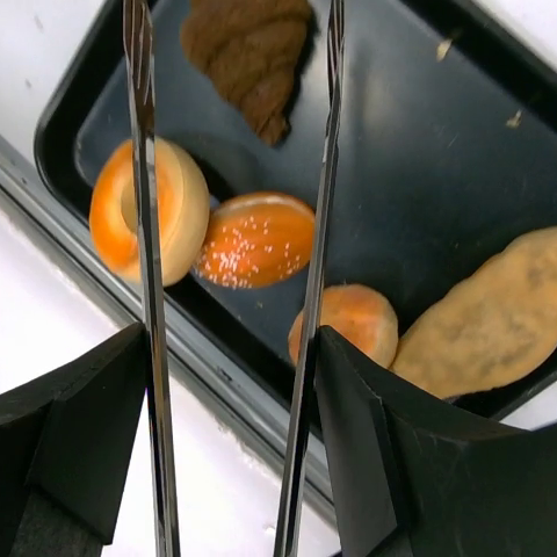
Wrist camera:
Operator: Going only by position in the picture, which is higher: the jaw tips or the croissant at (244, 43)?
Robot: The croissant at (244, 43).
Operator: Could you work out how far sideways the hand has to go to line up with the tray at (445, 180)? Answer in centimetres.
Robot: 11.9 centimetres to the right.
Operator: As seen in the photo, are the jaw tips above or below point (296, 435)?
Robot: Above.
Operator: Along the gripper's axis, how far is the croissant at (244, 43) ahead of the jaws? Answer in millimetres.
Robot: 166 millimetres.
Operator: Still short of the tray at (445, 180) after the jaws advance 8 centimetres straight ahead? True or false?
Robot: True.
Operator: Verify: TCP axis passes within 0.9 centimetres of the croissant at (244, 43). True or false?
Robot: False.
